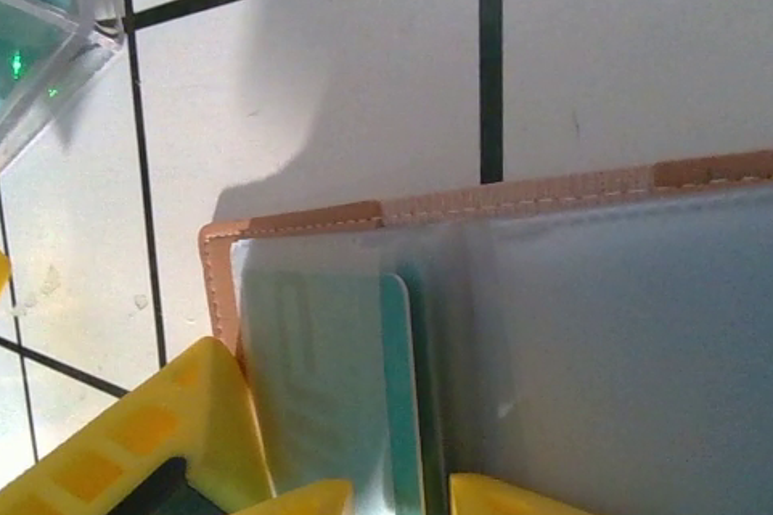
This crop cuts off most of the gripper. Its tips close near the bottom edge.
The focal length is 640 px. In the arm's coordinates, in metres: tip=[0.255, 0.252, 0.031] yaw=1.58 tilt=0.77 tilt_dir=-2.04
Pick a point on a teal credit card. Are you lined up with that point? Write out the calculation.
Teal credit card: pixel (325, 337)
Spot straight below the gripper: (413, 500)
Error right in the image: about -0.021 m
Error up in the image: about 0.022 m
Image right, in the arm's axes = (cos(yaw), sin(yaw)) = (cos(1.58), sin(1.58)) = (-0.009, 1.000)
Image up, in the arm's axes = (-sin(yaw), cos(yaw)) = (-1.000, -0.009)
Move = error right * image right + error up * image up = -0.021 * (-0.009, 1.000) + 0.022 * (-1.000, -0.009) = (-0.022, -0.021) m
Target = tip + move = (0.255, 0.252) + (-0.022, -0.021) = (0.233, 0.231) m
Length of the move = sqrt((-0.022)^2 + (-0.021)^2) = 0.030 m
Lined up (within 0.02 m)? 0.030 >= 0.02, so no
